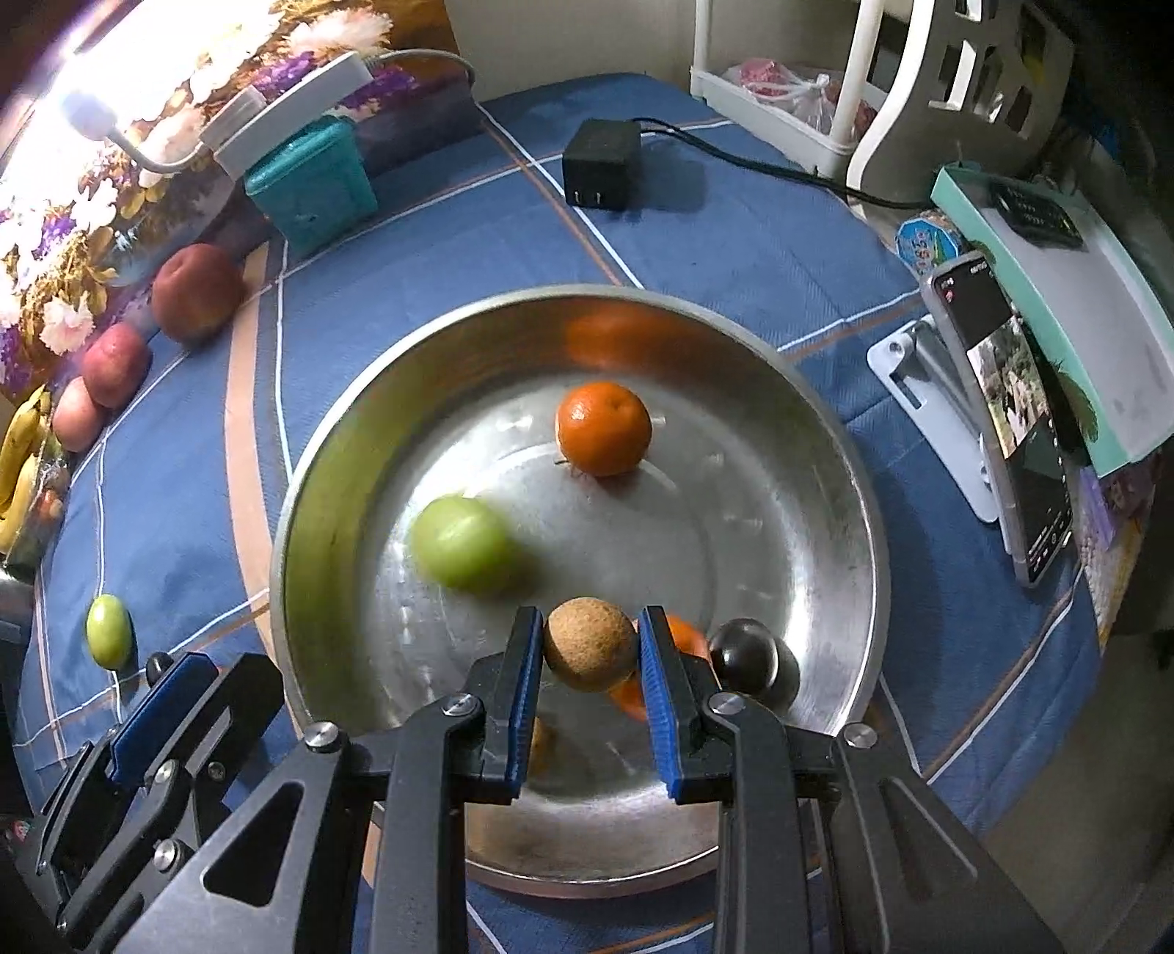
Input: If someone looked at this image through the back of the sheet, on which side of the dark plum would they see the blurred green fruit seen at <463, 544>, right or left?
Output: Right.
Input: To guard the dark plum against a sideways collision with the blurred green fruit seen at <463, 544>, on which side of the dark plum should a bumper go, right or left?
Output: Left.
Input: Within the frame, could more equal-width items be lined up side by side to the right of the steel bowl seen at <844, 514> than to its left?
Output: No.
